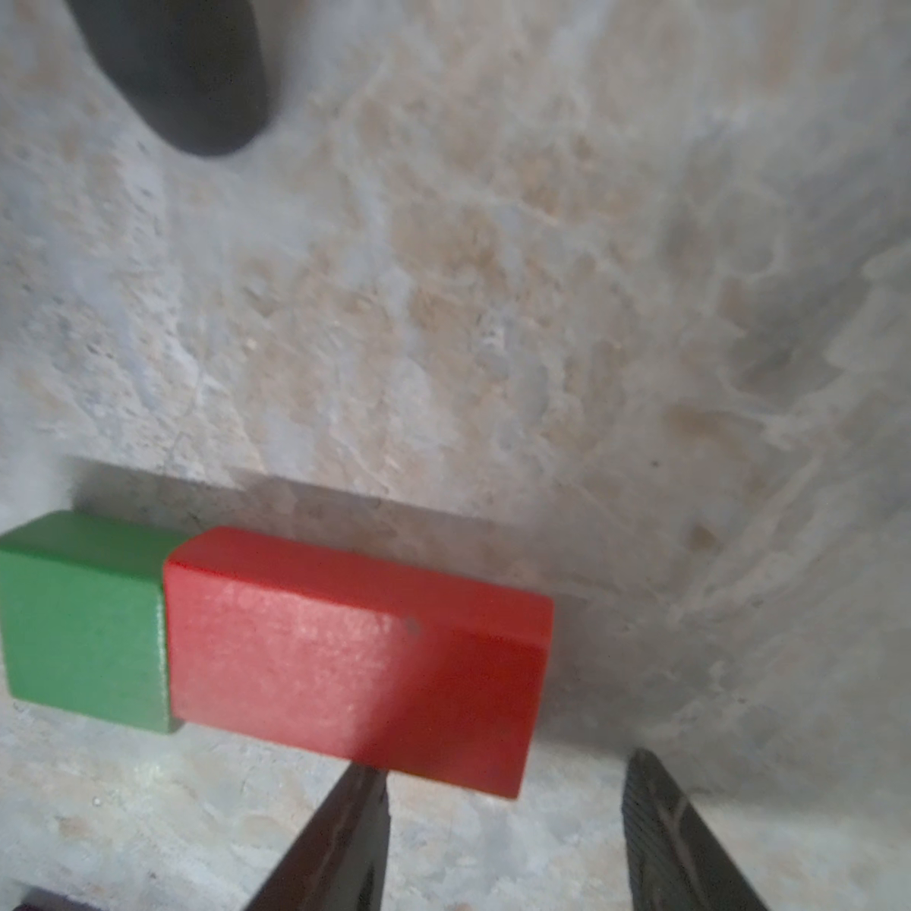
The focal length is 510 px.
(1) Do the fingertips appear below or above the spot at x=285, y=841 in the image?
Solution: above
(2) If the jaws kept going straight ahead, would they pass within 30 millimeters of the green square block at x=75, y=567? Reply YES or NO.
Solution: NO
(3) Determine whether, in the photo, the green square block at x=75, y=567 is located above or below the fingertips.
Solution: above
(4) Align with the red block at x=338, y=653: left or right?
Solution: left
